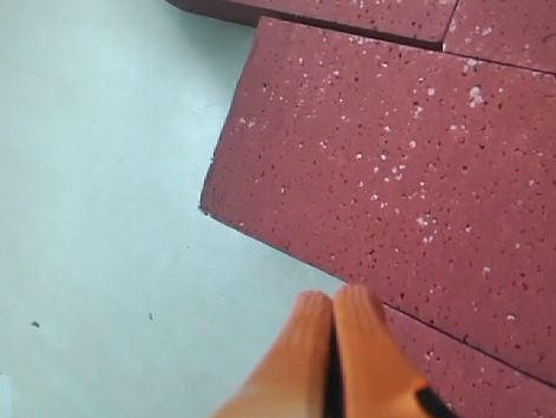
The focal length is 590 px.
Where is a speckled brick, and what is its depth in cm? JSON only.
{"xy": [524, 210], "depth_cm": 24.3}
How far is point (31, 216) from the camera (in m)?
0.488
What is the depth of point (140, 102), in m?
0.447
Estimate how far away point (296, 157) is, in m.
0.304
